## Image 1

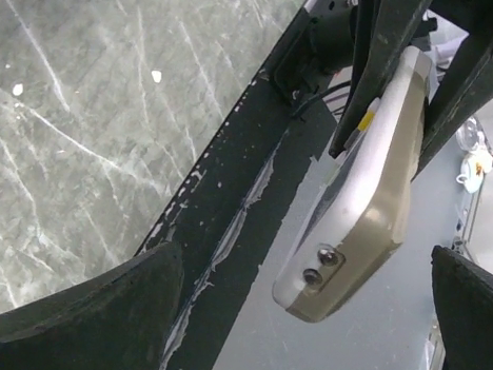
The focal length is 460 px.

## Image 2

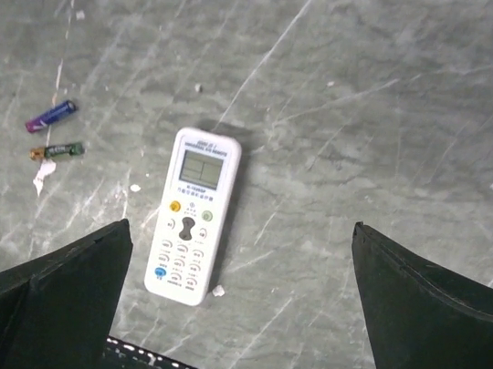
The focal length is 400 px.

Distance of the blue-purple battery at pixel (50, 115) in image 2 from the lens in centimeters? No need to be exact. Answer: 32 cm.
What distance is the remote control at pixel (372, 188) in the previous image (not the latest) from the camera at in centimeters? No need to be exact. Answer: 10 cm.
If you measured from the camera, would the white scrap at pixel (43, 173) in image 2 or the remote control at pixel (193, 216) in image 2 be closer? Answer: The remote control.
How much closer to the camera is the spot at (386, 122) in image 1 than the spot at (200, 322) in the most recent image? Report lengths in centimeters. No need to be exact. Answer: 20 cm.
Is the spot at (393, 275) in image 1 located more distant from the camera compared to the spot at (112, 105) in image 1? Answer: Yes.
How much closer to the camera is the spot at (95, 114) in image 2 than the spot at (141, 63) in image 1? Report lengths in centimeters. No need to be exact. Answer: 7 cm.
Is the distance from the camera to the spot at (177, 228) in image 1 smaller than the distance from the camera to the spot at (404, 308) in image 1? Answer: Yes.
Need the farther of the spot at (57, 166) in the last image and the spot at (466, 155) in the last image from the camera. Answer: The spot at (57, 166) in the last image.
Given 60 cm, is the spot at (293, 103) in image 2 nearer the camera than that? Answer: Yes.
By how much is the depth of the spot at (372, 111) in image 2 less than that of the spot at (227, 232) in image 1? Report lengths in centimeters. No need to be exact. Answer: 15 cm.
